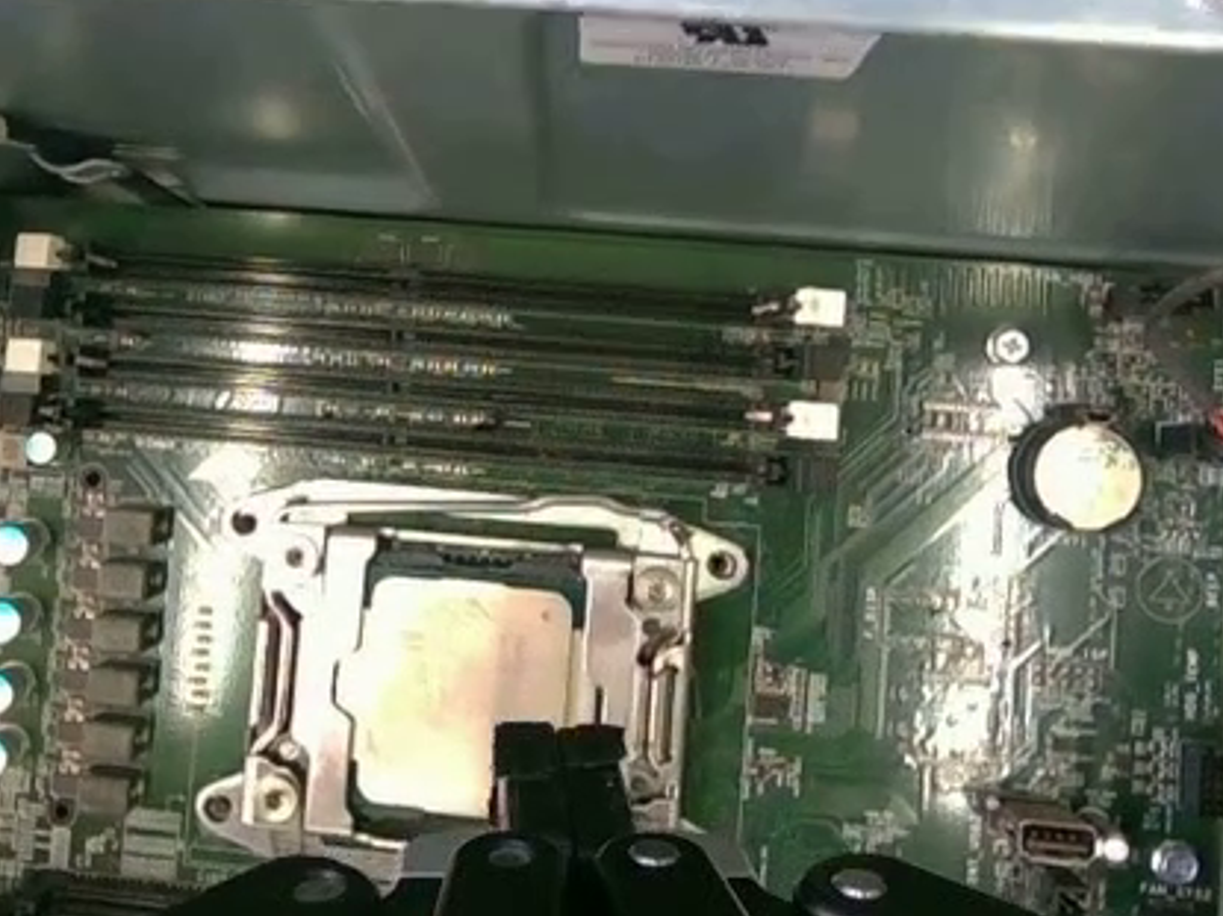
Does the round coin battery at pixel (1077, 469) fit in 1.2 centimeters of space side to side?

Nope

